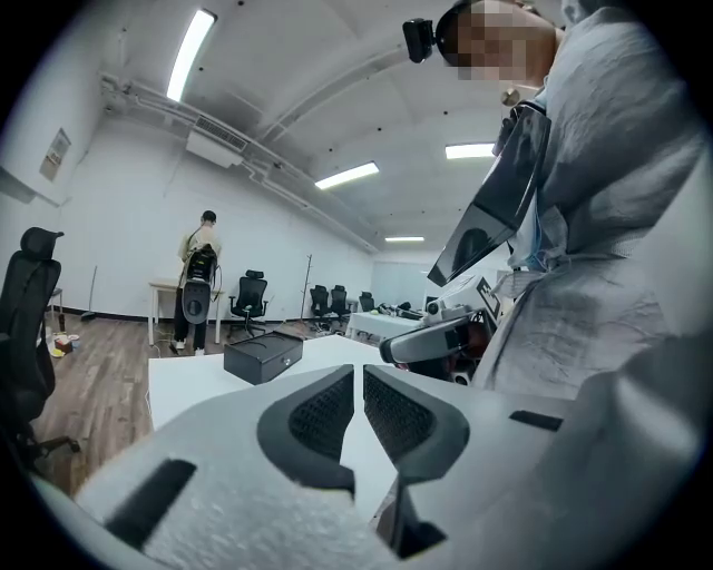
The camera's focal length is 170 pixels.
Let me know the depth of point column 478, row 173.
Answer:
Roughly 2.49 m
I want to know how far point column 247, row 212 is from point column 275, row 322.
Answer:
Roughly 2.32 m
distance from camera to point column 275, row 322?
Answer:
Roughly 3.38 m
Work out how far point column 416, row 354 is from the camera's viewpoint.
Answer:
Roughly 0.15 m
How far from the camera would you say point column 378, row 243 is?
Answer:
Roughly 5.79 m
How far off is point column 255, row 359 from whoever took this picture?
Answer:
Roughly 0.36 m
